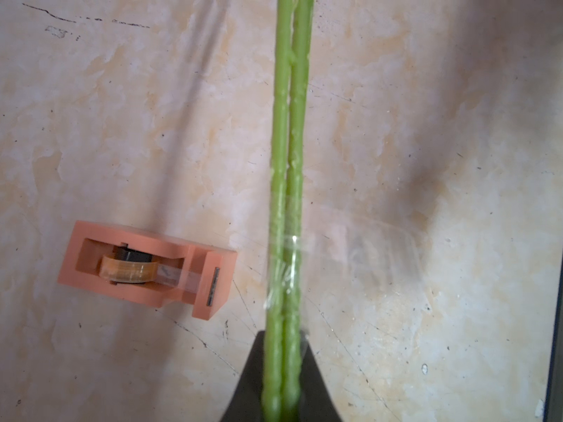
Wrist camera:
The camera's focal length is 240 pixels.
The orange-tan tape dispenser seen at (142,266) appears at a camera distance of 17 centimeters.
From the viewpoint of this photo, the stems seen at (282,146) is 7 centimeters away.
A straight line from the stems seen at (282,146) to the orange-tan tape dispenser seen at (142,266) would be 15 centimeters long.
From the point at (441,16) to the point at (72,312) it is 46 centimeters.
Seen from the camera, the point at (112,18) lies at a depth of 25 centimeters.
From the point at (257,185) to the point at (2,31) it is 32 centimeters.
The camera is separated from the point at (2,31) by 25 centimeters.
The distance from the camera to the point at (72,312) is 22 centimeters.
